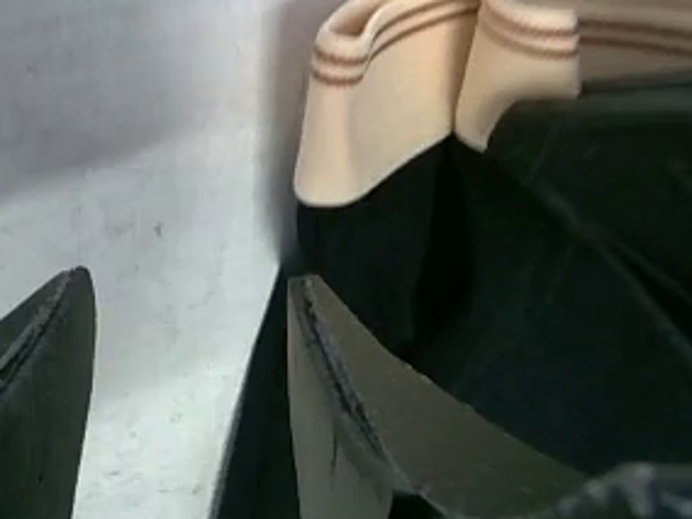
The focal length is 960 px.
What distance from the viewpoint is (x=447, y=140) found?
20.6 cm

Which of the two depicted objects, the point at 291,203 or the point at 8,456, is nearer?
the point at 8,456

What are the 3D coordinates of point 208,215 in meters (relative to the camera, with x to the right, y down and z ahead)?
(-0.028, -0.009, 0.190)

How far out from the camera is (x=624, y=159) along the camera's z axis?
0.564ft

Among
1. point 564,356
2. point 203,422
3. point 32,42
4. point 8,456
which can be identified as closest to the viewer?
point 8,456

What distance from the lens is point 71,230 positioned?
0.17m

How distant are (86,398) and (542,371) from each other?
0.485ft

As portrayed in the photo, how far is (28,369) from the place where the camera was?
0.10 meters

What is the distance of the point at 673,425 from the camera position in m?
0.29

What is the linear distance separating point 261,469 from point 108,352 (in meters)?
0.06

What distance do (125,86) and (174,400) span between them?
76 mm

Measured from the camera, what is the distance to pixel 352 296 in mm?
217

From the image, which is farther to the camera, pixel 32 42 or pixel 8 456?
pixel 32 42

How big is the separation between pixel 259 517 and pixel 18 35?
0.452 ft

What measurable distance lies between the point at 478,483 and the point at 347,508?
0.52 inches

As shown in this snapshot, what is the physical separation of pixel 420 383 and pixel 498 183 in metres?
0.11

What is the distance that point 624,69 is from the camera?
8.07 inches

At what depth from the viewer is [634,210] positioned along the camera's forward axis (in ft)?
0.58

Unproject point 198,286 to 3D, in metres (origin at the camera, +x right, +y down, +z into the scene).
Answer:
(-0.031, 0.005, 0.198)

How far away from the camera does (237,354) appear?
0.21 metres

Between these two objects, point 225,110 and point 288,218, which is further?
point 288,218

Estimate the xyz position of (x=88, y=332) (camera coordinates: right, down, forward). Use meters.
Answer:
(-0.038, 0.011, 0.139)

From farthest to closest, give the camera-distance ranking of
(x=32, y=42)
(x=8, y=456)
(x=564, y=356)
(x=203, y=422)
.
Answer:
(x=564, y=356) > (x=203, y=422) > (x=32, y=42) > (x=8, y=456)
